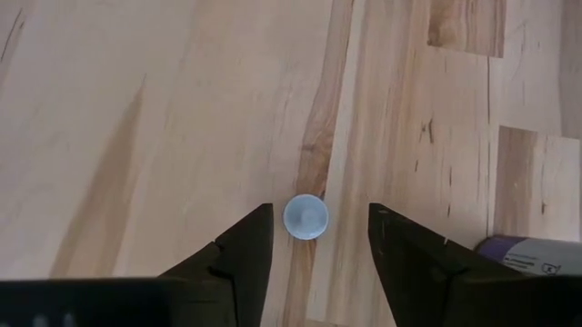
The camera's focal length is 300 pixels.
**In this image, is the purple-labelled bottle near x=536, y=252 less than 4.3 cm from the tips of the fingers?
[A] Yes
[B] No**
[B] No

